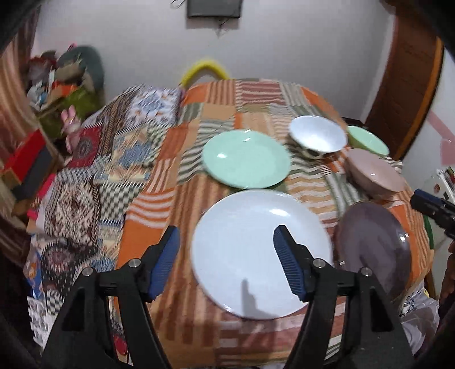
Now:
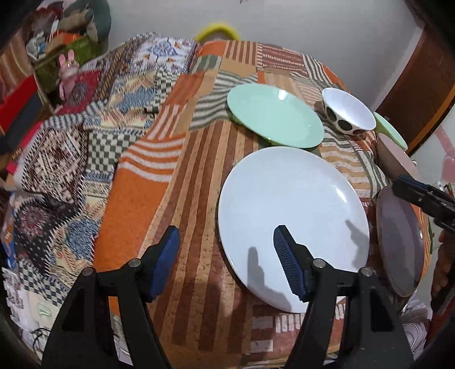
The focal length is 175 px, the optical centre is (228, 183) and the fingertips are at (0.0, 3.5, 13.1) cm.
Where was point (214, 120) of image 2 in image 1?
[194, 173]
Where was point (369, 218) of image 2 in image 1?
[332, 239]
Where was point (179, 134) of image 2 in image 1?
[170, 187]
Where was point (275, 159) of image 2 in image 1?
[239, 203]
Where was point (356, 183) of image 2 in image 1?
[321, 207]
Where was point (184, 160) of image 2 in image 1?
[174, 210]
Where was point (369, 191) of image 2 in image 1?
[335, 212]
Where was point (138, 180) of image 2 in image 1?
[142, 228]
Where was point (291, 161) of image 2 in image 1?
[253, 202]
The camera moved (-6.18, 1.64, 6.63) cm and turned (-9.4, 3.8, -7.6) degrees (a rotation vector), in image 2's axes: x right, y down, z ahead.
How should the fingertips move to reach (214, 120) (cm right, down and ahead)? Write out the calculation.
In image 1: (194, 173)
Lens distortion: small
Corrected for the turn = (194, 173) rotated by (9.4, -3.8, 7.6) degrees = (184, 138)
Disparity in x = 184 - 214 = -30 px
Pixels from centre = 184 - 228 = -44 px
Depth = (focal length · move right - pixels from centre · move ahead) / disparity = (175 · (-6.18) - (-44) · 6.63) / (-30) = (-1081.5 - (-291.72)) / (-30) = -789.78 / (-30) = 26.3 cm
Right of the camera ≈ -2.1 cm
Down from the camera ≈ -10.0 cm
Offset = (right, down, depth) - fingertips = (-2.1, -10.0, 26.3) - (0.0, 3.5, 13.1) = (-2.1, -13.5, 13.2) cm
Is that point where the fingertips would close? no
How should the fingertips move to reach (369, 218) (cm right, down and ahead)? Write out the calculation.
In image 1: (332, 239)
Lens distortion: too large to triangulate
Depth ≈ 18.9 cm
Right of the camera ≈ 20.5 cm
Down from the camera ≈ 5.1 cm
Offset = (right, down, depth) - fingertips = (20.5, 5.1, 18.9) - (0.0, 3.5, 13.1) = (20.5, 1.6, 5.8) cm
Is that point where the fingertips would close? no
